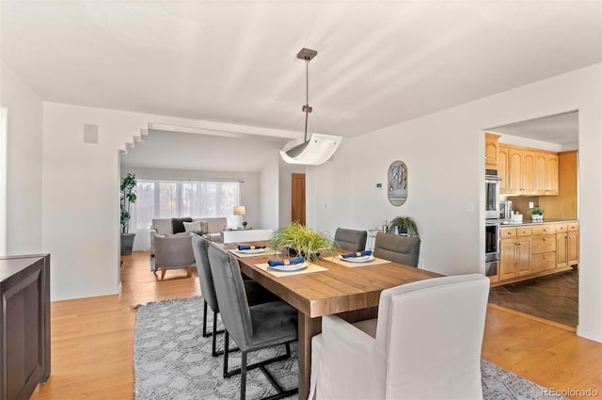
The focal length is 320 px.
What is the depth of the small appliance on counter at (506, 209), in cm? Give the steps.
Opposite edges: (505, 200), (506, 219)
Actual size ≈ 32.4 cm
Size in the image = √((506 − 505)² + (219 − 200)²) = 19 px
Depth = focal length × actual size / size in the image = 320 × 32.4 / 19 = 545.7 cm
